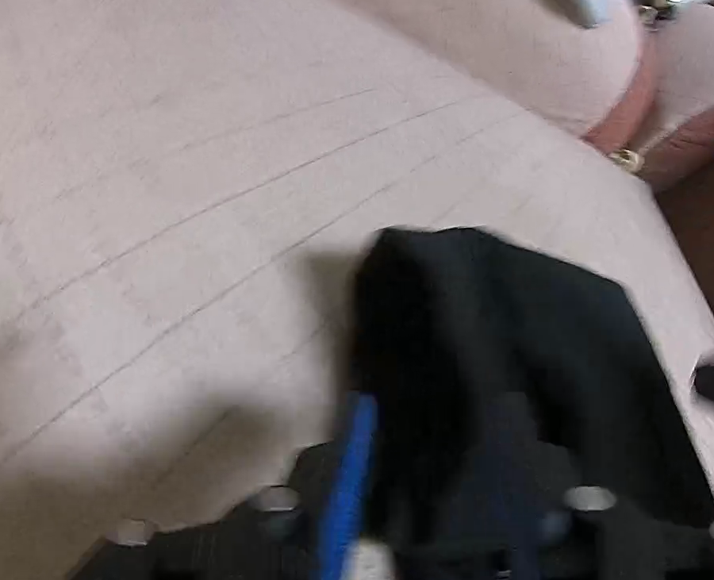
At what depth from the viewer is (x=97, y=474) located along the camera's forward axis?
0.125 meters

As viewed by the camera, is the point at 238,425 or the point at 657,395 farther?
the point at 657,395

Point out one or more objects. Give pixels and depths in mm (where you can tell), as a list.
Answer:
- black pants [514, 348]
- pink sofa seat [119, 142]: 194 mm

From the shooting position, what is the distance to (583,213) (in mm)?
446

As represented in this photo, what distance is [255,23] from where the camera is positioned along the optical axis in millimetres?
314

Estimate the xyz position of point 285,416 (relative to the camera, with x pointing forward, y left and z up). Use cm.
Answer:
(17.2, 2.7, -4.6)

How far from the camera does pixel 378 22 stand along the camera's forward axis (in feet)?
1.588

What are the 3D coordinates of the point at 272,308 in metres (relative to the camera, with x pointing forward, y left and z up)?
(0.196, 0.034, -0.007)

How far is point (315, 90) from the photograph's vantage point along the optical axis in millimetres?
303

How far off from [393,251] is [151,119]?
135 mm

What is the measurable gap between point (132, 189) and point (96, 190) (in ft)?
0.053

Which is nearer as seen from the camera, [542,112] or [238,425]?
[238,425]

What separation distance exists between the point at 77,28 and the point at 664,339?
1.723 ft

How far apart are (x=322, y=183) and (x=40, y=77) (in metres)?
0.162

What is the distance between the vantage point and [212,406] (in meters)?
0.159

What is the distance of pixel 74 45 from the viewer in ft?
0.675

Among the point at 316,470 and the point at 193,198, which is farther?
the point at 193,198

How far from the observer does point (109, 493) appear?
124 mm
